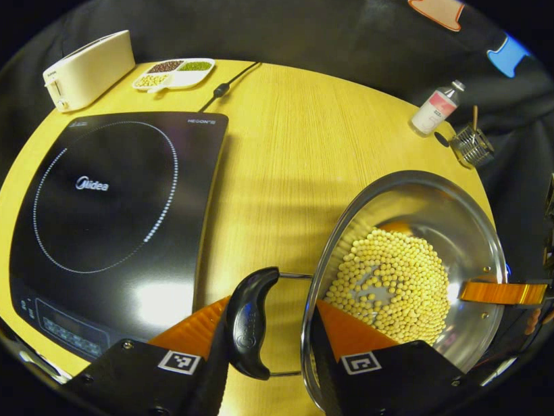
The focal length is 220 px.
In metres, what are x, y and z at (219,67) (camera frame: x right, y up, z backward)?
(-0.126, 0.357, -0.372)

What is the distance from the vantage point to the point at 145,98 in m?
0.30

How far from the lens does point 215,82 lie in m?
0.34

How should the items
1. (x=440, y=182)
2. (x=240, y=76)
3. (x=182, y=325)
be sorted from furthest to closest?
1. (x=240, y=76)
2. (x=440, y=182)
3. (x=182, y=325)

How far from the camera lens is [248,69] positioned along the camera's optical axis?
365 mm

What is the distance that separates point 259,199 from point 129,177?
15.1 cm

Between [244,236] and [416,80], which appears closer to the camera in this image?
[244,236]

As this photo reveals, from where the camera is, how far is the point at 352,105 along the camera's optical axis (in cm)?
38.2

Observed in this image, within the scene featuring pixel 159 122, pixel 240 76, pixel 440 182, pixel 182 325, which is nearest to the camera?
pixel 182 325

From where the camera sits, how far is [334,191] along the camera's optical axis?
27.9 cm

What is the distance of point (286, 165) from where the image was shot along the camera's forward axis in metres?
0.28

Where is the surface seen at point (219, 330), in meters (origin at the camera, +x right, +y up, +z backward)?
(-0.032, -0.076, -0.098)

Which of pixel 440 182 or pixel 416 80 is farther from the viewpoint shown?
pixel 416 80

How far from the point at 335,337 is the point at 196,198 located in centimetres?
17.0

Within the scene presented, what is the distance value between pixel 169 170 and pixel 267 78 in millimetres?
331

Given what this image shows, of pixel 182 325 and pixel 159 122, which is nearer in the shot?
pixel 182 325

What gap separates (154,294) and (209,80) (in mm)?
425

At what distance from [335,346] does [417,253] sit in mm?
190

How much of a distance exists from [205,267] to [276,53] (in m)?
0.51

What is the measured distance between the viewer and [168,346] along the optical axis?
2.81 inches

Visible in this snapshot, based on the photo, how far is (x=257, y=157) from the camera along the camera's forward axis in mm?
280

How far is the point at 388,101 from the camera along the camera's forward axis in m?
0.43

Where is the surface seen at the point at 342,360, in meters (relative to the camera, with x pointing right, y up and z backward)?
(0.027, -0.070, -0.064)
